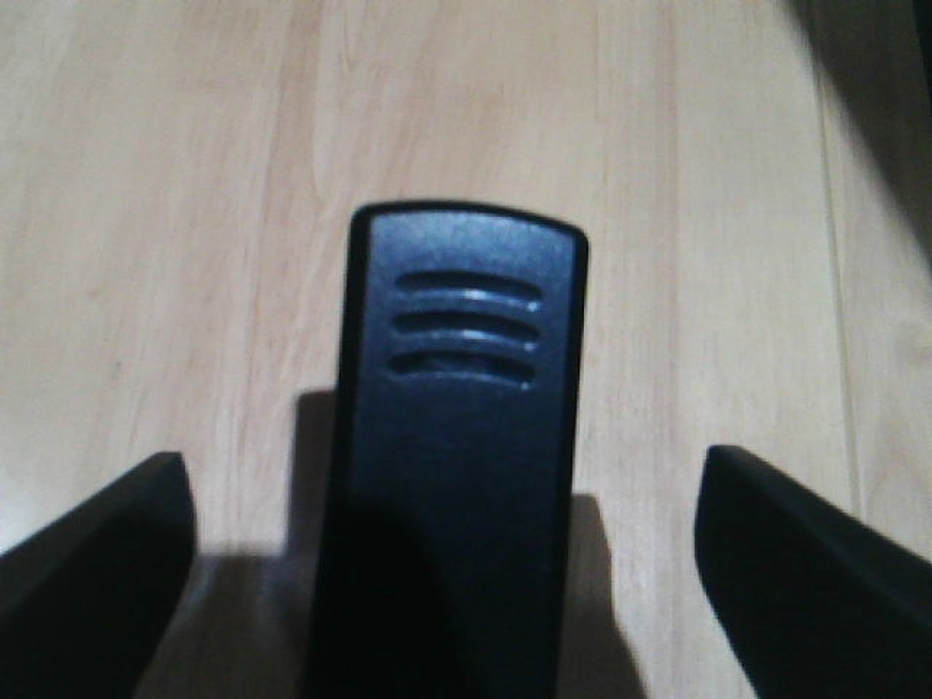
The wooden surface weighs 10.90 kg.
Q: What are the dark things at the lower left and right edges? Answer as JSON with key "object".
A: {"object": "gripper fingers"}
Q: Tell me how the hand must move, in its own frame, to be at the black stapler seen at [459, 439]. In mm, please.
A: right by 1, up by 28 and back by 26
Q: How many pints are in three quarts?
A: Six pints
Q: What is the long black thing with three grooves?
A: Probably a black stapler
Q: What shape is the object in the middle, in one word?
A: Rectangular
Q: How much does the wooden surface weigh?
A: The wooden surface weighs 10.90 kg.
